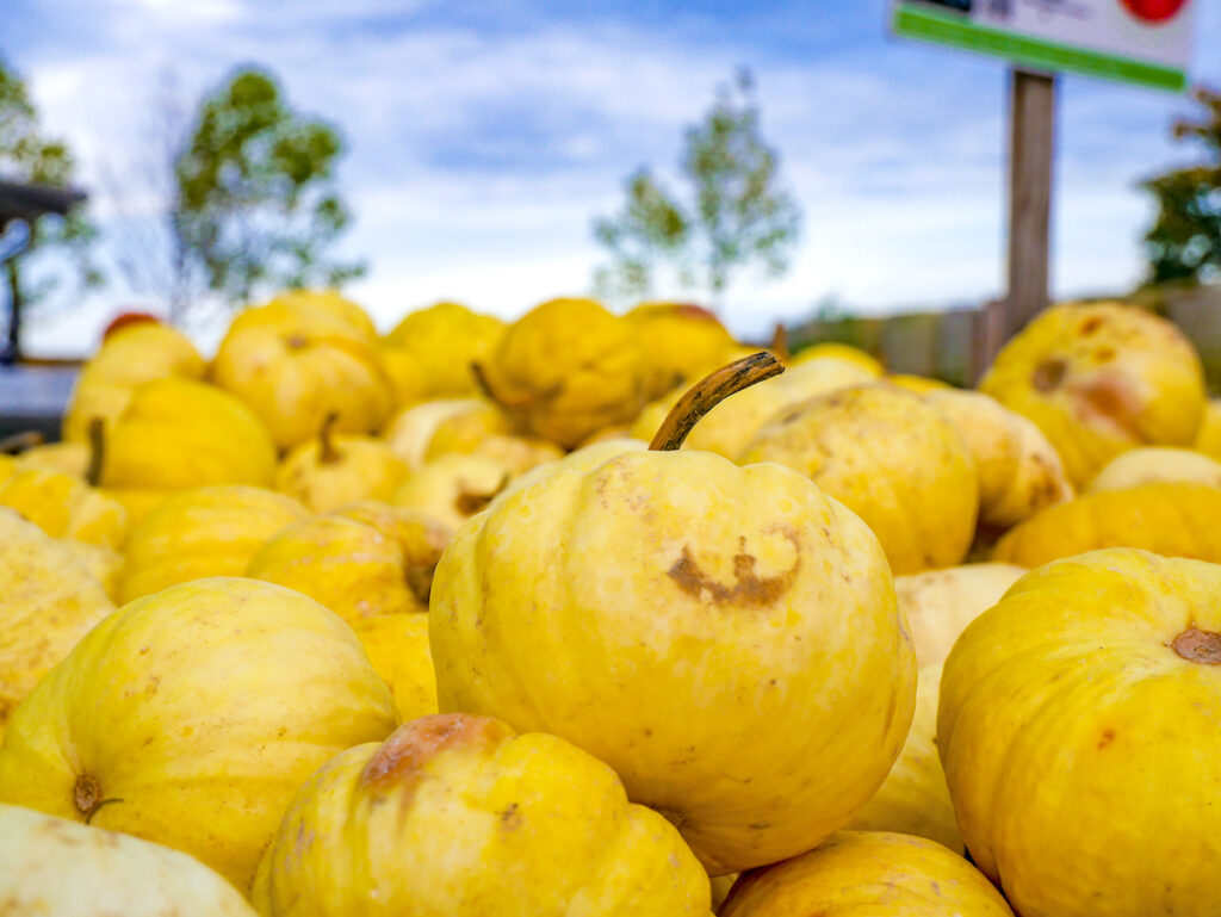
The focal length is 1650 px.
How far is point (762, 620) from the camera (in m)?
0.507
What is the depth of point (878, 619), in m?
0.530
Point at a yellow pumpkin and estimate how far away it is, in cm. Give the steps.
Position in the image: (687, 643)
Edges: (456, 537), (903, 737)
Apparent size = √((903 − 456)² + (737 − 537)²) = 490 px
True size ≈ 15.4 cm
Distance = focal length × true size / apparent size = 1650 × 15.4 / 490 = 51.9 cm
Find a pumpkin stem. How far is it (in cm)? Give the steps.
Position in the image: (712, 397)
Edges: (649, 445), (770, 354)
Apparent size = √((770 − 649)² + (445 − 354)²) = 151 px
True size ≈ 5.4 cm
Distance = focal length × true size / apparent size = 1650 × 5.4 / 151 = 59.0 cm
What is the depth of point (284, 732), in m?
0.572
